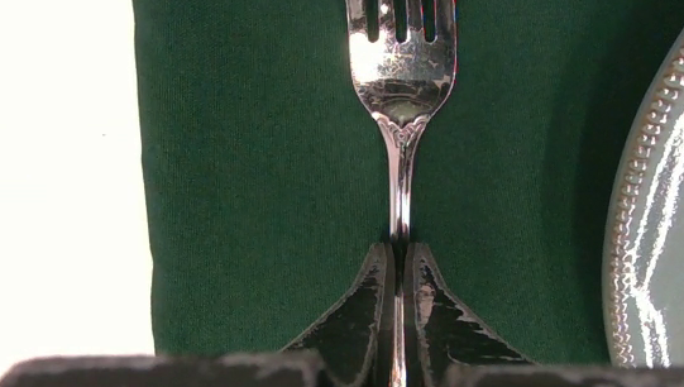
depth reading for pixel (293, 316) ... 6.5 inches
pixel (3, 89) or pixel (625, 24) in front ... pixel (625, 24)
pixel (683, 167) camera depth ... 4.4 inches
straight-line distance pixel (296, 57) to pixel (666, 342) ... 4.6 inches
range to pixel (373, 86) ... 5.1 inches
